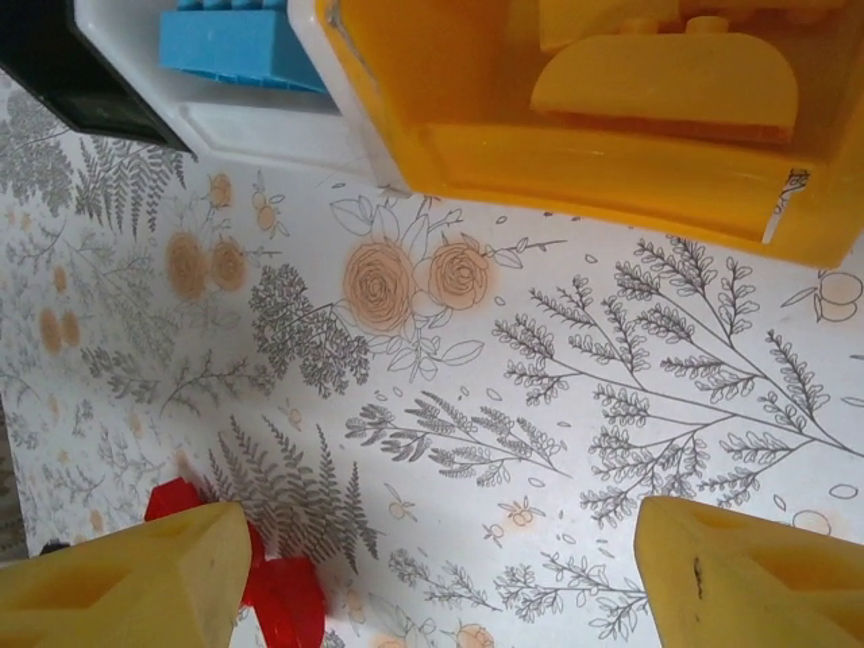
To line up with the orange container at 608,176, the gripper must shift right.
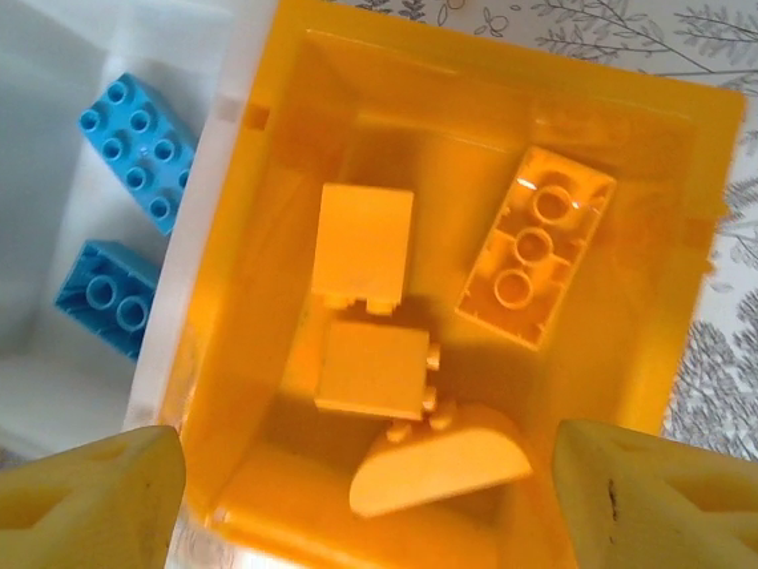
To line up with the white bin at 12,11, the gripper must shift left.
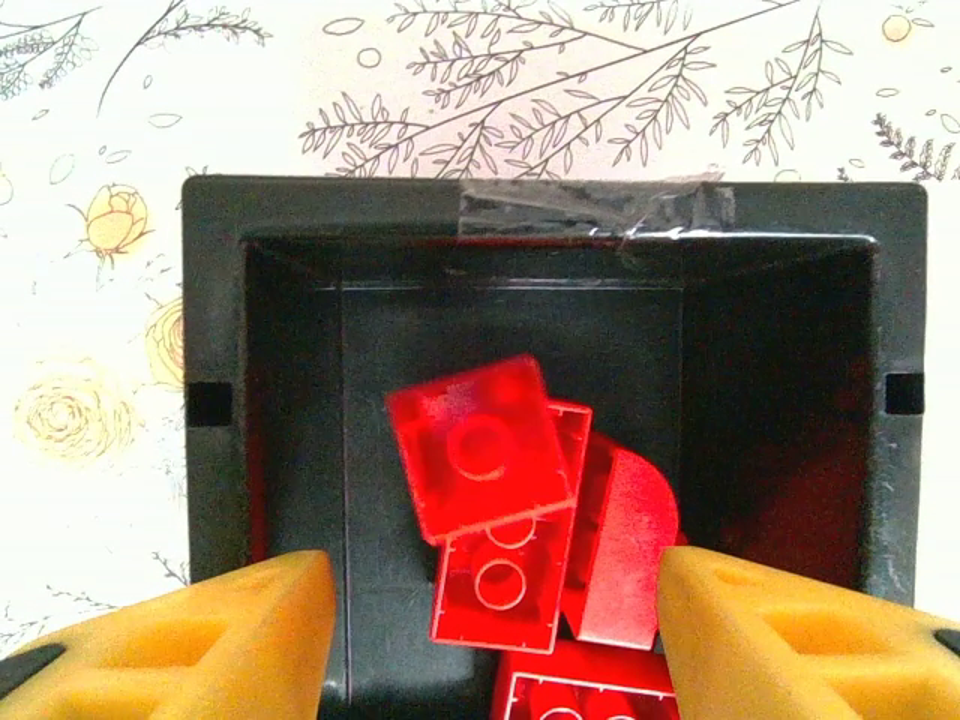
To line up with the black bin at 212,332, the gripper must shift left.
